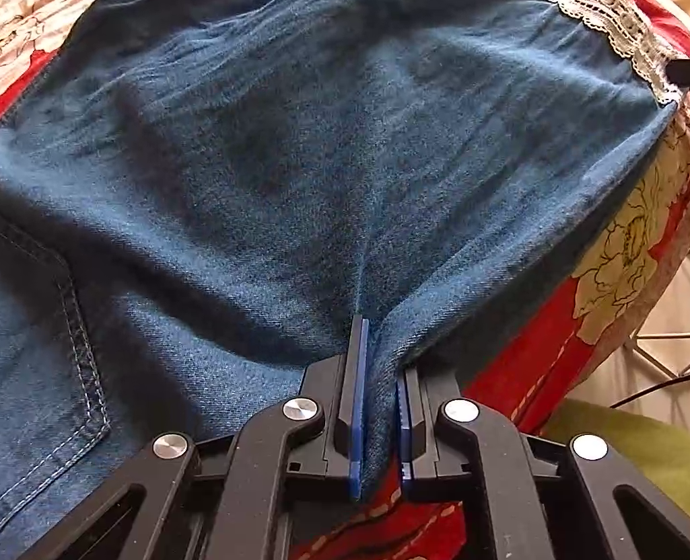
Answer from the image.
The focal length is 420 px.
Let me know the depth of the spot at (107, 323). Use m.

0.106 m

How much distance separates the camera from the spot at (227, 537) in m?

0.050 m

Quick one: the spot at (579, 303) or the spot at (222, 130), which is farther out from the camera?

the spot at (579, 303)

